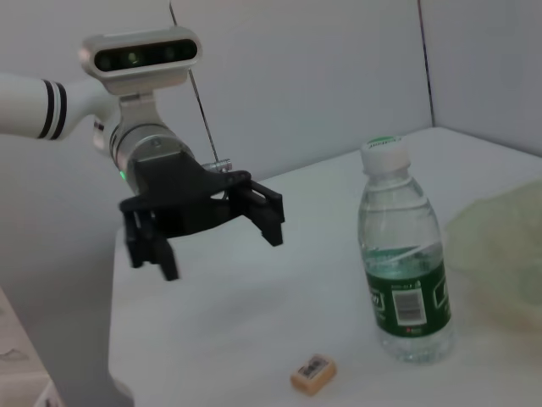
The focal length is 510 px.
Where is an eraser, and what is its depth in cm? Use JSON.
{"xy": [312, 373], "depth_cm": 40.5}
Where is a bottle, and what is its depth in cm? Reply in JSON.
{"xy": [406, 289], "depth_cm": 37.7}
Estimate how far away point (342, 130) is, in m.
0.922
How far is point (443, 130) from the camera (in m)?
0.921
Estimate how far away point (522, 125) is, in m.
0.743
